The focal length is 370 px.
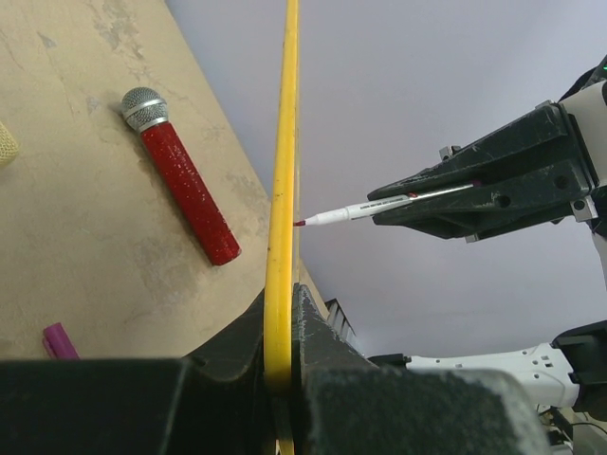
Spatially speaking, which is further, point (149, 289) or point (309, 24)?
point (309, 24)

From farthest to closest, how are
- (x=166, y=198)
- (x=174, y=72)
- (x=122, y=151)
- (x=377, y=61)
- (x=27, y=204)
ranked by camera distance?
(x=377, y=61), (x=174, y=72), (x=166, y=198), (x=122, y=151), (x=27, y=204)

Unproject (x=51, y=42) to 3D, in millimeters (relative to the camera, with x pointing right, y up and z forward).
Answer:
(-270, 197, 383)

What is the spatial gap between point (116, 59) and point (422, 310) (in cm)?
69.4

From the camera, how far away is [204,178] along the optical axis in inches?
21.38

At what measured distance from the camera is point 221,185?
58.3 cm

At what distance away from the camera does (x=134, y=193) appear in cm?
40.1

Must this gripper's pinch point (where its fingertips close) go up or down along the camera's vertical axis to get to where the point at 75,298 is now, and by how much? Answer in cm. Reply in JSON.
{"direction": "down", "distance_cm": 3.0}

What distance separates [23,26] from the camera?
35.9 cm

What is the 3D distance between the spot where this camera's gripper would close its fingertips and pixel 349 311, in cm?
69.3

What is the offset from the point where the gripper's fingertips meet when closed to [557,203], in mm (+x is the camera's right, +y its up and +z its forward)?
(161, 41, 78)

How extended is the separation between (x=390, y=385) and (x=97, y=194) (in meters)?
0.389

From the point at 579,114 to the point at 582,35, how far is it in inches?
19.08

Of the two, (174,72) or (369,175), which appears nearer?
(174,72)

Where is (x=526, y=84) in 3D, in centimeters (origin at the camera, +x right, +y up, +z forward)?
(36.2, 24.3, 60.9)

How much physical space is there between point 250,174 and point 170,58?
0.770 ft

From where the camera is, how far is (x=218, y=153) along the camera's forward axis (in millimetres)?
618

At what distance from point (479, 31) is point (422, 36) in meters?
0.090

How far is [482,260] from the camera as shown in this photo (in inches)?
28.18

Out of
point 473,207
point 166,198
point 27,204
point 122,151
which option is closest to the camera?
point 473,207

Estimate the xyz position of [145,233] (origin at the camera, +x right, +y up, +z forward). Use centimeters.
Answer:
(-17.5, -0.3, 39.2)

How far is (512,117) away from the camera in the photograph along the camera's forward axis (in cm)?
63.0

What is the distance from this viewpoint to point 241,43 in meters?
0.698

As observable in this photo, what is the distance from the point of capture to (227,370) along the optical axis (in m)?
0.066

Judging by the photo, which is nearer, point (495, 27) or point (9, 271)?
point (9, 271)

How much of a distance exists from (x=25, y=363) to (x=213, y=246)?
0.432 metres

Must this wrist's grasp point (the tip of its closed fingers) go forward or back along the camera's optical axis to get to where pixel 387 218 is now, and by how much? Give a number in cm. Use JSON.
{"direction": "forward", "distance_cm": 10.4}
